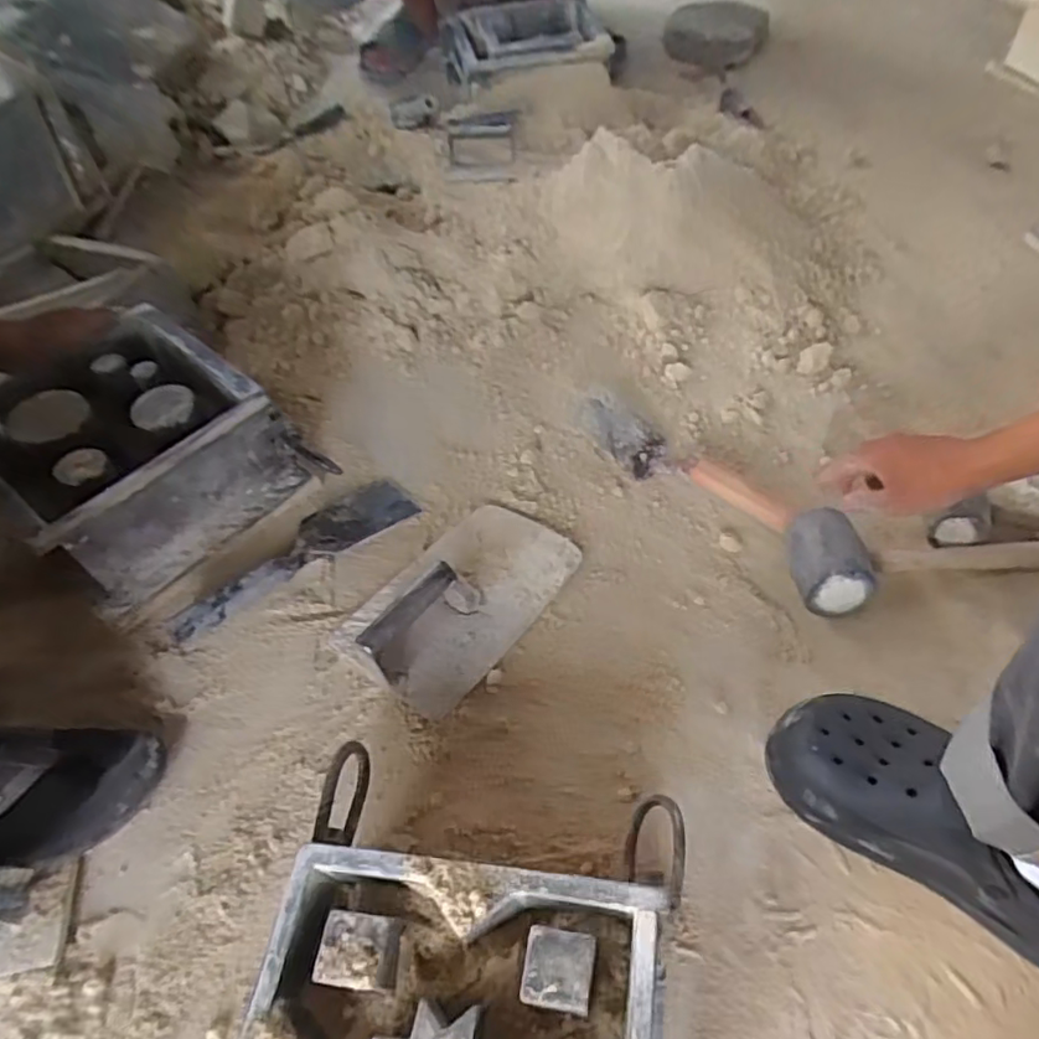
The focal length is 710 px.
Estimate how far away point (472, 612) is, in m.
0.619
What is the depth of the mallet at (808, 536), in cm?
71.7
